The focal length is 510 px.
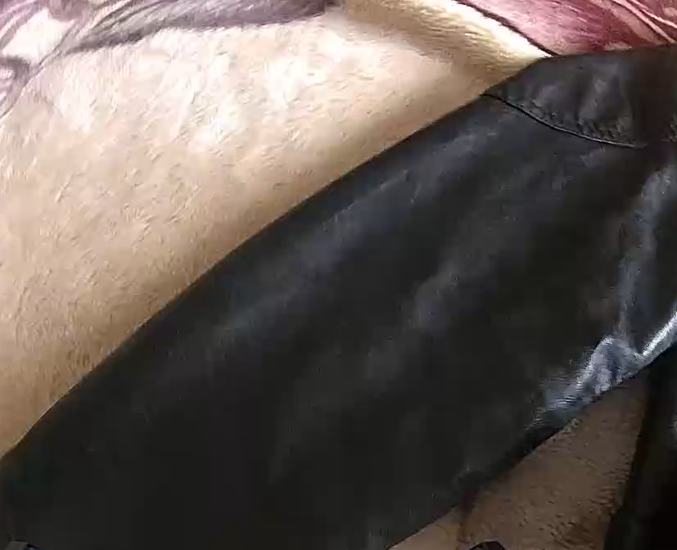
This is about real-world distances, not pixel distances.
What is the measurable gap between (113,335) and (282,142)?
0.404ft

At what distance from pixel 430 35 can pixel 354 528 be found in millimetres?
249

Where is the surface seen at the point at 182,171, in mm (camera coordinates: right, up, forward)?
(-75, 54, 242)

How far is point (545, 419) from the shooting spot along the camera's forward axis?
0.549 ft

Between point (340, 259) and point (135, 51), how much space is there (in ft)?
0.69

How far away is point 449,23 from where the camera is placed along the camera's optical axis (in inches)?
10.12

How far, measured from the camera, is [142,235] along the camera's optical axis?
22.9cm

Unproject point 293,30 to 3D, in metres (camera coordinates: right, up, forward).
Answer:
(-0.020, 0.147, 0.277)

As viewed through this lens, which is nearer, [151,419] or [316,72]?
[151,419]

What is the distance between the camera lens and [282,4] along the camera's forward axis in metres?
0.29

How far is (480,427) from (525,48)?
0.672ft

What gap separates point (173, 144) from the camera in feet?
0.82

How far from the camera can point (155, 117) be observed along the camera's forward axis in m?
0.26

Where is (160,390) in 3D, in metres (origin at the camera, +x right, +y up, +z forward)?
(-0.066, -0.042, 0.174)

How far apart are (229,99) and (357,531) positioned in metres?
0.22

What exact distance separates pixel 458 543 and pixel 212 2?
0.34 meters

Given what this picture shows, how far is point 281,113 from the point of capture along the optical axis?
0.830ft

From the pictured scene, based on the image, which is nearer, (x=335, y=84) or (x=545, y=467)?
(x=545, y=467)

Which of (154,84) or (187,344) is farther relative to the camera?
(154,84)

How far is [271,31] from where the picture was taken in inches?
10.98

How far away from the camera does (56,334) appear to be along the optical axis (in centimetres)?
21.0
